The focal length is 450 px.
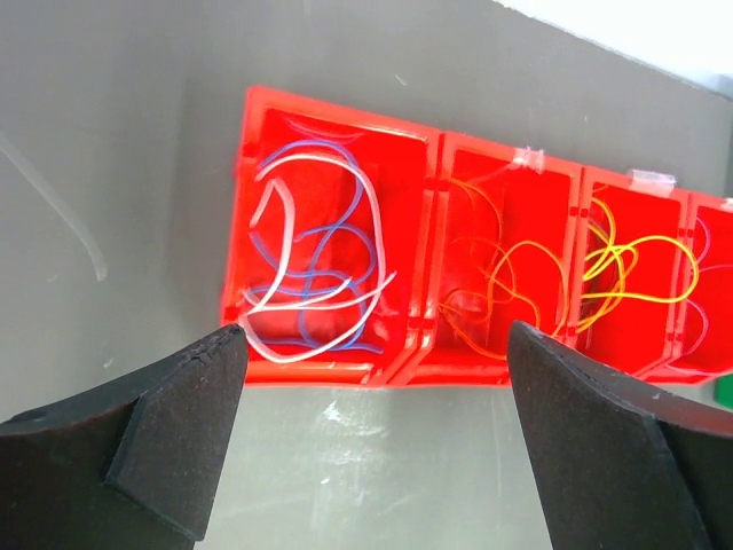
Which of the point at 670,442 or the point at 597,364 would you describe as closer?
the point at 670,442

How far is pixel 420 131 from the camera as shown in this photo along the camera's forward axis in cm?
27.9

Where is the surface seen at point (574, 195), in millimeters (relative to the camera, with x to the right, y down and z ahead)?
(149, -59, 329)

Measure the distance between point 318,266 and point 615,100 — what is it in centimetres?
34.4

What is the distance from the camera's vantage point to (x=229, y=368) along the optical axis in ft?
0.432

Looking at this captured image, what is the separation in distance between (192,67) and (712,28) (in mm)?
495

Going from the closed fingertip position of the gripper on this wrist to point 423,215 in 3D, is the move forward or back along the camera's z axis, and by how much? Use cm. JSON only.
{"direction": "forward", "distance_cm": 13.5}

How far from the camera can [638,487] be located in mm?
73

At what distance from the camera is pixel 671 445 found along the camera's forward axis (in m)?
0.065

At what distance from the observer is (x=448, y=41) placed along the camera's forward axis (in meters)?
0.370

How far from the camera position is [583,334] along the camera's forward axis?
441 millimetres

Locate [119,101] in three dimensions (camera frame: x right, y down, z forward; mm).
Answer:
(-163, -112, 286)

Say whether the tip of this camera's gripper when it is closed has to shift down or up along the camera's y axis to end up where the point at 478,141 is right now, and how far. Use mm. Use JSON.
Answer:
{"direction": "up", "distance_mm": 107}

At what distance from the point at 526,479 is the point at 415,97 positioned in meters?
0.366

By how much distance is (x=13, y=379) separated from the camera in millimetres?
274

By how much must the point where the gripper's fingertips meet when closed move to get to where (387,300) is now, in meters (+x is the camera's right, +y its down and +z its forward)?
(0.010, -0.002, 0.158)

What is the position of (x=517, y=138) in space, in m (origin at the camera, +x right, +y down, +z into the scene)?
(0.130, -0.124, 0.401)

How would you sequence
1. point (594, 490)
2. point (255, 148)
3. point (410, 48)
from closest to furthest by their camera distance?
point (594, 490), point (255, 148), point (410, 48)

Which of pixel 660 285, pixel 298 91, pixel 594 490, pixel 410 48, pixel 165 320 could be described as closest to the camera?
pixel 594 490

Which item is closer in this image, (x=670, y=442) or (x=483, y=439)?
(x=670, y=442)

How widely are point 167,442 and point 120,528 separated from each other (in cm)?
1.8

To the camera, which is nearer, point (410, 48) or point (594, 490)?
point (594, 490)

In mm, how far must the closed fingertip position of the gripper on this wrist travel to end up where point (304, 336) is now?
192

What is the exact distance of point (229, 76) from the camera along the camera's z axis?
1.015 feet

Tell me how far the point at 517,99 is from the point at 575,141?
7.6 cm

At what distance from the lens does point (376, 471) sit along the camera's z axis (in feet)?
1.215

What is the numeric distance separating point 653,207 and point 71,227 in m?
0.442
